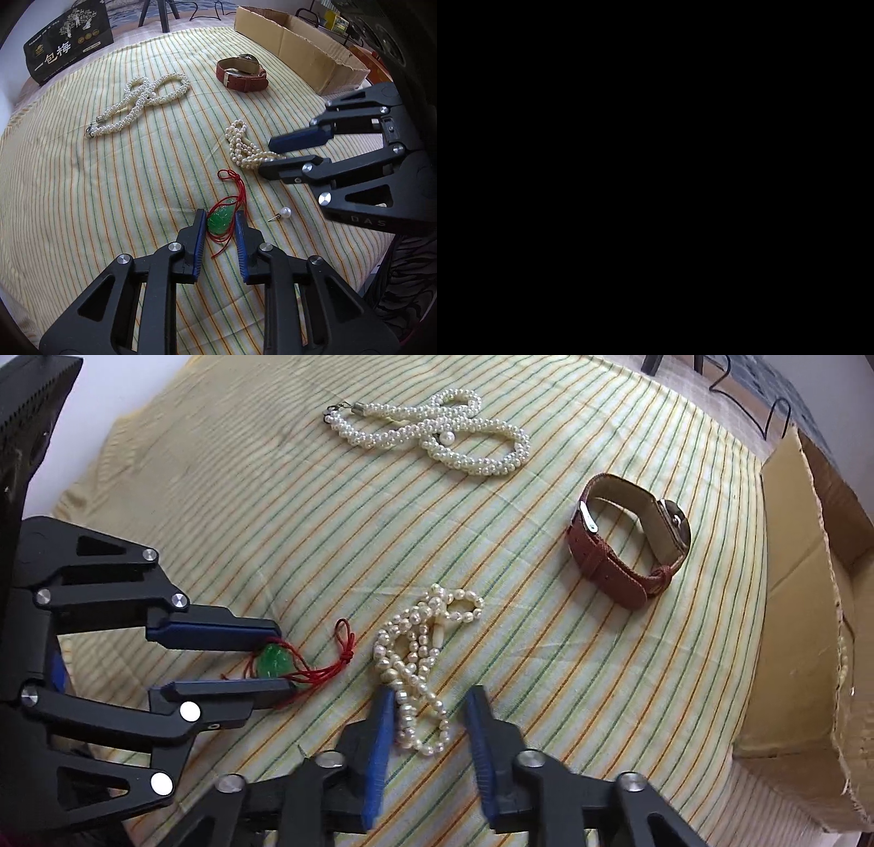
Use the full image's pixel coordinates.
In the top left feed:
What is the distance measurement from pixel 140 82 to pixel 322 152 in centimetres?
22.4

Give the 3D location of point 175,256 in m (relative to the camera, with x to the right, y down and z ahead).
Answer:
(-0.021, 0.040, 0.071)

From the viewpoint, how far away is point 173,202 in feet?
0.392

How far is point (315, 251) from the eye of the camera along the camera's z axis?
0.110 meters

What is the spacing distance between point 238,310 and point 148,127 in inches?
6.67

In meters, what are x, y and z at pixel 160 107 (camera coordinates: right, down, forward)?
(-0.060, -0.066, 0.155)

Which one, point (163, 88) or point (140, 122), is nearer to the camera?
point (140, 122)

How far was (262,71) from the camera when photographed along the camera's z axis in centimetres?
16.8

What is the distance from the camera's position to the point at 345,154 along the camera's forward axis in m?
0.154

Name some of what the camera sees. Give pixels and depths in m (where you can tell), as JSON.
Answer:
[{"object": "tripod", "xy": [161, 13]}, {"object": "strand", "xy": [246, 152]}, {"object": "black printed box", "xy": [68, 46]}, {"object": "striped cloth", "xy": [81, 178], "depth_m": 0.117}, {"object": "green pendant", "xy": [220, 220], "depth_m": 0.117}, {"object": "long pearl necklace", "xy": [142, 100]}]

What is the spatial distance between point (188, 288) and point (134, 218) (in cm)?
6.4

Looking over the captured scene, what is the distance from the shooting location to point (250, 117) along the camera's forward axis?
0.158 meters

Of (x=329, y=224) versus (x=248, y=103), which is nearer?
(x=329, y=224)

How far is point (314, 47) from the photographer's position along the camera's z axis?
0.489 feet

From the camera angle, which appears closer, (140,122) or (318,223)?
(318,223)

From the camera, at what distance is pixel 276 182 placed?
0.134m

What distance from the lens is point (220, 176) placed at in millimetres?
131

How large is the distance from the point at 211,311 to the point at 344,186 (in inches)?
4.63
